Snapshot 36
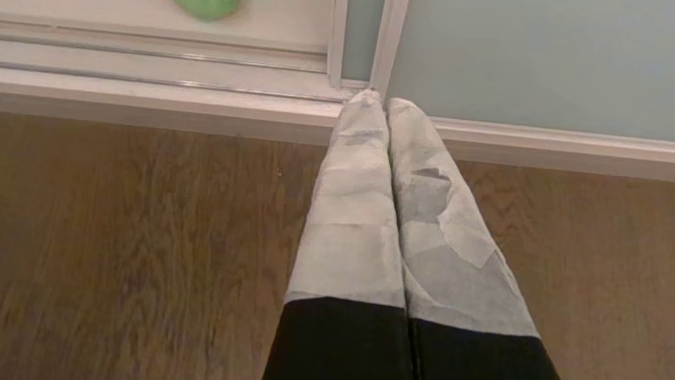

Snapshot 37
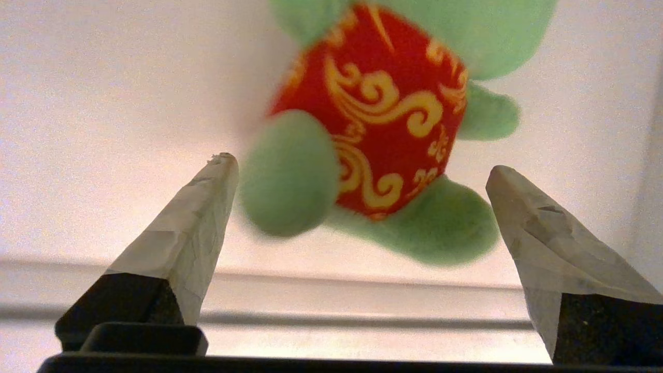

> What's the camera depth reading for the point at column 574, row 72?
about 21.4 centimeters
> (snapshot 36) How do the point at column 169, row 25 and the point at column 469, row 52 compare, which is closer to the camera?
the point at column 469, row 52
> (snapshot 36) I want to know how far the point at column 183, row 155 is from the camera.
about 74.1 centimeters
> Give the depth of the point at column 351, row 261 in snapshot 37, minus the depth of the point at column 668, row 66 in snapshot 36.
-36.4 centimeters
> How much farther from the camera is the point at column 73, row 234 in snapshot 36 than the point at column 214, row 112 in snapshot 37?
53.1 centimeters
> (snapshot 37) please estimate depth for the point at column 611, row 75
about 22.1 centimeters
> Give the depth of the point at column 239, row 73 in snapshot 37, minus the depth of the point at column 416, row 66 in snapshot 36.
-41.7 centimeters
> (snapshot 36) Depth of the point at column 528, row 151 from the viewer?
about 73.3 centimeters
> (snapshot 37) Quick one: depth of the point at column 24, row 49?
about 14.6 centimeters
